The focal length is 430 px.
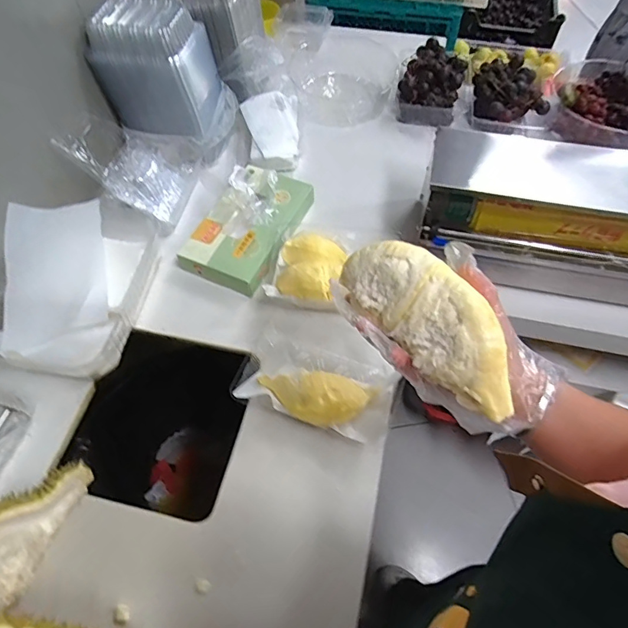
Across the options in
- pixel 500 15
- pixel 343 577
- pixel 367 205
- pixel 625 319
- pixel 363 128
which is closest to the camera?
pixel 343 577

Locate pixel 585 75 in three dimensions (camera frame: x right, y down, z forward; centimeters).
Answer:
(61.5, -54.1, 99.1)

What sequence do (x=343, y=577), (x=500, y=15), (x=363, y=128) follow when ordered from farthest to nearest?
1. (x=500, y=15)
2. (x=363, y=128)
3. (x=343, y=577)

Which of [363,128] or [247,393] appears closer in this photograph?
[247,393]

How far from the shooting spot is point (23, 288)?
61.4 cm

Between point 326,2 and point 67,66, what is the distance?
0.736 meters

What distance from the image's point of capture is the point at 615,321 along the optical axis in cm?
70.7

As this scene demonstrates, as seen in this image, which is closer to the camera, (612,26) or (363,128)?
(363,128)

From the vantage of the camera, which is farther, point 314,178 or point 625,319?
point 314,178

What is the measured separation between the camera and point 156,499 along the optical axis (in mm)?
1128

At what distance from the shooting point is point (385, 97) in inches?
37.77

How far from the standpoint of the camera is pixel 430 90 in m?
0.902

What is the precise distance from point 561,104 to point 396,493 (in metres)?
1.073

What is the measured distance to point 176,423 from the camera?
3.979 feet

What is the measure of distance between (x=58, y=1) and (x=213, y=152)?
1.042 ft

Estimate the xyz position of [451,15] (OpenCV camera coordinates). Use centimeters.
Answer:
(34.2, -74.1, 108.9)

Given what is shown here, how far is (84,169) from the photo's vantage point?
73.2 centimetres

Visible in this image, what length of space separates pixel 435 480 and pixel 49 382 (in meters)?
1.059

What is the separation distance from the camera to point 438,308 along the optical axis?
348 mm

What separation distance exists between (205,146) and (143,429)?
764mm

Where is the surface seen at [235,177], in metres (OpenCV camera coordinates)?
(-0.135, -0.235, 0.754)

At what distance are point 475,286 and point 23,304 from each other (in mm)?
591

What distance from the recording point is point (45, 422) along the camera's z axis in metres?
0.616
